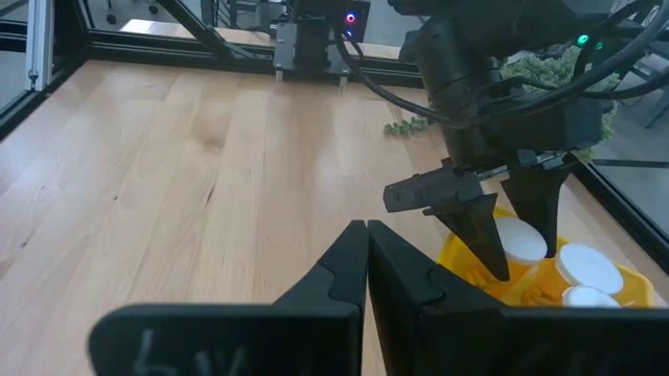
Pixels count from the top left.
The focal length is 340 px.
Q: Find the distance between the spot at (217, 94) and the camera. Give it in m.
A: 0.492 m
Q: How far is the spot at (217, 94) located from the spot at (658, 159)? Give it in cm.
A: 329.4 cm
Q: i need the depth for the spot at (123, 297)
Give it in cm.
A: 25.6 cm
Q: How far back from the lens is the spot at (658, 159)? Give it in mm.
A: 2516 mm
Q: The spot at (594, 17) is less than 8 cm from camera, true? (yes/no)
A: no
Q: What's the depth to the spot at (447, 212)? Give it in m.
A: 0.242 m
